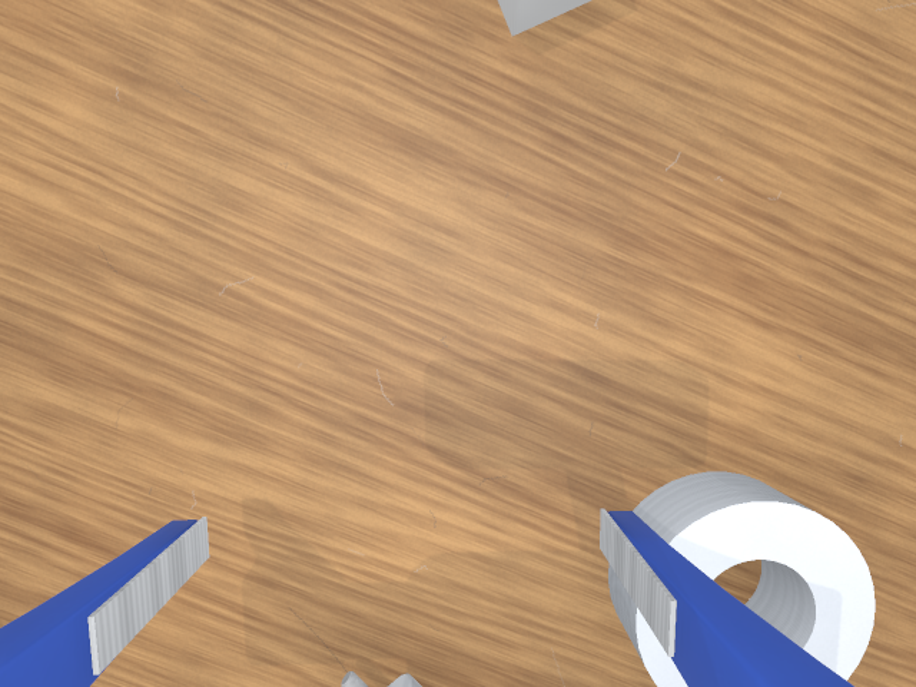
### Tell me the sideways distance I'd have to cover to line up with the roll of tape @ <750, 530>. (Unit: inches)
Right by 3.5 inches

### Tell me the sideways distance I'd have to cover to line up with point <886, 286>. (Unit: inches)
Right by 5.4 inches

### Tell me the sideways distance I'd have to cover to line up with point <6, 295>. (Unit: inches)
Left by 4.5 inches

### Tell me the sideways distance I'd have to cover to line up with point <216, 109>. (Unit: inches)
Left by 2.1 inches

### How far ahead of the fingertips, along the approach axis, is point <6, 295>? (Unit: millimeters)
Approx. 23 millimeters

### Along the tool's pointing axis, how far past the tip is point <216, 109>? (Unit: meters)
Approx. 0.023 meters

